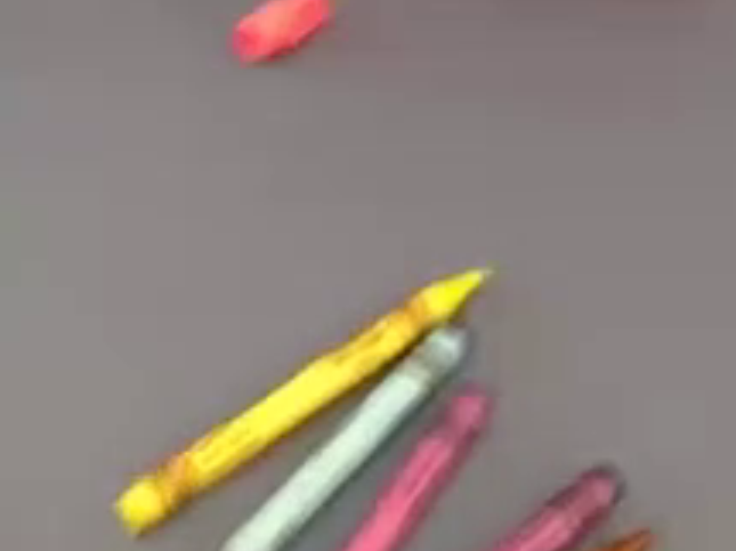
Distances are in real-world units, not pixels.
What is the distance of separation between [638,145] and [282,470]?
0.118 meters

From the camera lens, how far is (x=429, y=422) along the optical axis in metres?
0.227

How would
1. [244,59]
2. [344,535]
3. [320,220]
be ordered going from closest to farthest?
1. [344,535]
2. [320,220]
3. [244,59]

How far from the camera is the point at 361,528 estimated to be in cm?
20.9

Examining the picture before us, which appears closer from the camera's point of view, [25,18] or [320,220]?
[320,220]

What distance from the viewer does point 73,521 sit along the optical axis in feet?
0.703

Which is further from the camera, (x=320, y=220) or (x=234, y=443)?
(x=320, y=220)

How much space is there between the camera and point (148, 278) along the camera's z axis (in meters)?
0.248

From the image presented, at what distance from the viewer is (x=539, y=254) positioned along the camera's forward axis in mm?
252

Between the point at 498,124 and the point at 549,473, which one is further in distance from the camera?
the point at 498,124

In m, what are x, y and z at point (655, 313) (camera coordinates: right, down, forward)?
(0.062, 0.009, 0.243)

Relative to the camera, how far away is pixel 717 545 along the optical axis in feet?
0.697

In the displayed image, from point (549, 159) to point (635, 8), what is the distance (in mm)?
56

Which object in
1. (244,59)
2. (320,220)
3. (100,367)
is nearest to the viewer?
(100,367)

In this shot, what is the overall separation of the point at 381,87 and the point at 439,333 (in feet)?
0.253

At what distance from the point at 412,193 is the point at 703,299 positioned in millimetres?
69

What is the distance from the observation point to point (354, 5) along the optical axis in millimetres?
297

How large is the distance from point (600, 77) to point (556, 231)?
0.161 feet

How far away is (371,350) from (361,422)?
1.7 centimetres

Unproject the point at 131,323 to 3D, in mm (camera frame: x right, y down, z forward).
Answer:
(-52, 11, 241)

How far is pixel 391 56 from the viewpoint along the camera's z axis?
28.7 cm

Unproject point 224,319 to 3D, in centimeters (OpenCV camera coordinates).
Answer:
(-3.1, 1.0, 24.2)

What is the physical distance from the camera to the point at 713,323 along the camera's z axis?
0.242 m
